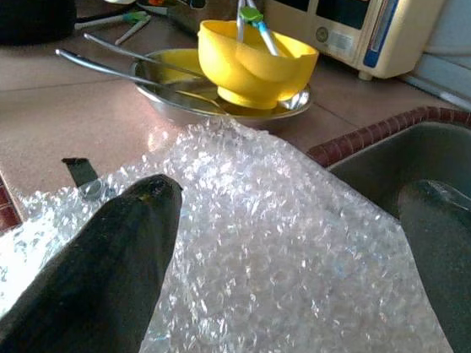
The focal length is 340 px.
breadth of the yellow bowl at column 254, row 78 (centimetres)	9
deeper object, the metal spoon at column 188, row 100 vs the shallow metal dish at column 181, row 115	metal spoon
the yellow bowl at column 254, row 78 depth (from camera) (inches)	11
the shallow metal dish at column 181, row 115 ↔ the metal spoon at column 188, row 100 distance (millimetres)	48
